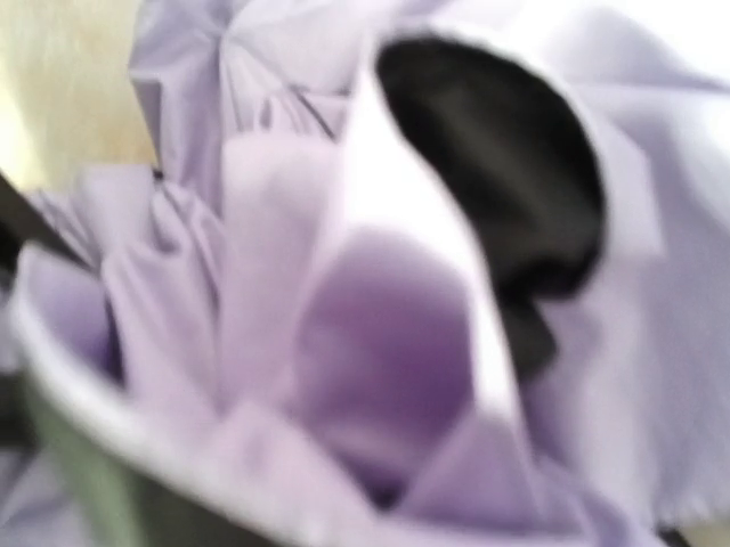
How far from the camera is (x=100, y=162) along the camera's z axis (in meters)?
0.167

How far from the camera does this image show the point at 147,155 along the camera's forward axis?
159 millimetres

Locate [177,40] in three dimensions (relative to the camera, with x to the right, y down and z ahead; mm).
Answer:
(-51, -65, 151)

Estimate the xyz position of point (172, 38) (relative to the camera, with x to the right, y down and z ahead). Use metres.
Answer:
(-0.052, -0.066, 0.151)

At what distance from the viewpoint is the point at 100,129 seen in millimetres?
168

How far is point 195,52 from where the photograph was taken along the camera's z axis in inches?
5.92

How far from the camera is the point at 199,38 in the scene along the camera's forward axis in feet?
0.493

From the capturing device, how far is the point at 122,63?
16.7 centimetres

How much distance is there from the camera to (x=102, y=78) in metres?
0.169

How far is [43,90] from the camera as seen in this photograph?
0.180 m

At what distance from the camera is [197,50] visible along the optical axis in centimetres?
15.0
